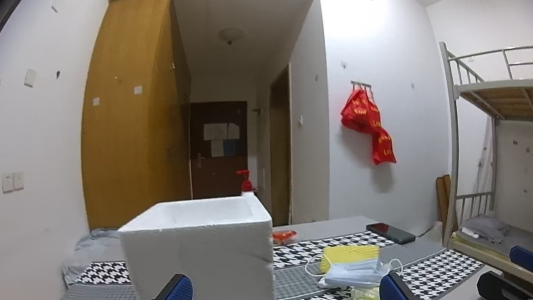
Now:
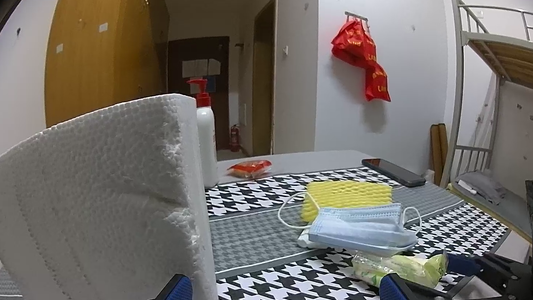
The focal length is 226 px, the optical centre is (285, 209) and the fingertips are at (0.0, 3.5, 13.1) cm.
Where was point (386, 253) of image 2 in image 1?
[369, 286]
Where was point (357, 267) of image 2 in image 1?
[353, 295]
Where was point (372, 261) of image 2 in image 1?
[362, 291]
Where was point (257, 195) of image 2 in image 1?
[289, 256]
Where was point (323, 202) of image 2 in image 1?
[333, 260]
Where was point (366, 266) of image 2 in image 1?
[359, 294]
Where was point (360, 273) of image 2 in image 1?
[355, 299]
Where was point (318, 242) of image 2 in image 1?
[330, 284]
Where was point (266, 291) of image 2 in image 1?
out of view
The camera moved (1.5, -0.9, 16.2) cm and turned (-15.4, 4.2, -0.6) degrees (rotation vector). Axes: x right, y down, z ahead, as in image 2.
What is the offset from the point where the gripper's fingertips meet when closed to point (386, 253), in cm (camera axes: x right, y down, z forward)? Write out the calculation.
In image 1: (369, 286)
Lens distortion: too large to triangulate
Depth ≈ 18.9 cm
Right of the camera ≈ 9.2 cm
Down from the camera ≈ 4.0 cm
Offset = (right, down, depth) − fingertips = (9.2, 4.0, 18.9) − (0.0, 3.5, 13.1) = (9.2, 0.5, 5.8) cm
Between the fingers? no
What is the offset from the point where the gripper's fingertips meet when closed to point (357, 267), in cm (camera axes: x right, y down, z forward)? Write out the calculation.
In image 1: (353, 295)
Lens distortion: too large to triangulate
Depth ≈ 20.0 cm
Right of the camera ≈ 6.8 cm
Down from the camera ≈ 5.4 cm
Offset = (right, down, depth) − fingertips = (6.8, 5.4, 20.0) − (0.0, 3.5, 13.1) = (6.8, 1.9, 6.9) cm
Between the fingers? no
